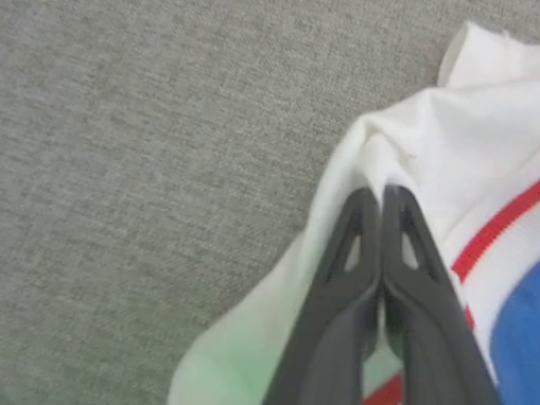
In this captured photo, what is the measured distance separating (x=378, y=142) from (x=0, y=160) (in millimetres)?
84

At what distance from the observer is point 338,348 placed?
0.071m

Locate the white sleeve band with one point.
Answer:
(428, 143)

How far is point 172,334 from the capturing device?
0.382 ft

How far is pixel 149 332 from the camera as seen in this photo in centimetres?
11.7

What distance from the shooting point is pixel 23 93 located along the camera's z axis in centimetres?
13.1

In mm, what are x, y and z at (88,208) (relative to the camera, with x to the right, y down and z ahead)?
(-39, 1, 123)

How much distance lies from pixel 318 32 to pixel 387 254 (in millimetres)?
79

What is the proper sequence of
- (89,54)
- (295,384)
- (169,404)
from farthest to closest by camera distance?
(89,54)
(169,404)
(295,384)

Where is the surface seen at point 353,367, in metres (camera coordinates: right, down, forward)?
(0.011, 0.022, 0.070)

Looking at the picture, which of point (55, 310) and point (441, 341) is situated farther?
point (55, 310)

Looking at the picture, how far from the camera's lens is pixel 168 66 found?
0.440 ft

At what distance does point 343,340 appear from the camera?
0.072 m

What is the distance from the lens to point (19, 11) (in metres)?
0.138

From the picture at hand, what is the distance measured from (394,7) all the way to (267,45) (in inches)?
1.54

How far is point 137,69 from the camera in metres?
0.134

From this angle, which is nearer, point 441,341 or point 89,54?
point 441,341
